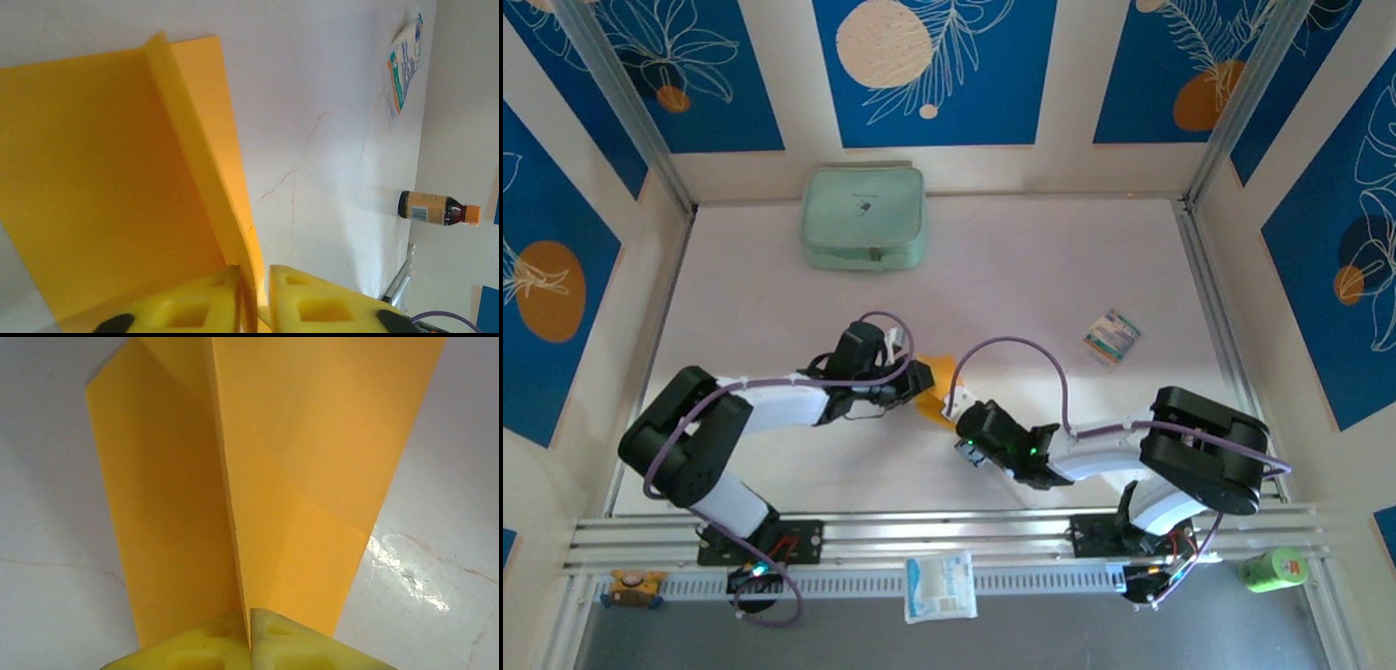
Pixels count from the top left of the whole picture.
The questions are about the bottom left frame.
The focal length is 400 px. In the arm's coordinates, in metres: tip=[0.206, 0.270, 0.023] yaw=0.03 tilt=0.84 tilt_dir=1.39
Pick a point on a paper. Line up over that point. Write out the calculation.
Paper: pixel (297, 400)
Spot straight below the gripper: (239, 631)
Gap right in the picture ≈ 0.018 m
Gap up in the picture ≈ 0.072 m
Picture right, in the arm's axes = (cos(yaw), sin(yaw)) = (cos(0.03), sin(0.03)) = (1.000, 0.030)
Picture up, in the arm's axes = (-sin(yaw), cos(yaw)) = (-0.030, 1.000)
Move = gap right * picture right + gap up * picture up = 0.018 * (1.000, 0.030) + 0.072 * (-0.030, 1.000) = (0.016, 0.073) m
Goal = tip + move = (0.206, 0.270) + (0.016, 0.073) = (0.222, 0.343) m
Length of the move = sqrt(0.016^2 + 0.073^2) = 0.075 m
Lined up before moving (within 0.02 m)? 0.075 >= 0.02, so no
